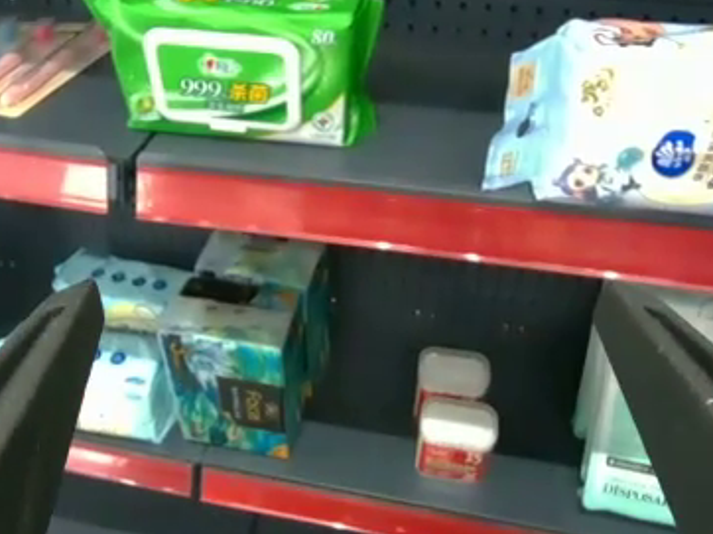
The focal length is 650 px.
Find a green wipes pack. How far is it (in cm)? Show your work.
Position in the image: (235, 58)
Edges: (113, 52), (367, 67)
Span in pixels = √((367 − 113)² + (67 − 52)²) = 254 px
Physical span ≈ 18.5 cm
Depth = focal length × physical span ÷ span in pixels = 650 × 18.5 ÷ 254 = 47.3 cm
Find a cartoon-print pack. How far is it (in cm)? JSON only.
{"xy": [700, 123], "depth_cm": 38.1}
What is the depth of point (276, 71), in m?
0.45
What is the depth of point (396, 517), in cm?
69.6
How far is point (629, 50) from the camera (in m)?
0.37
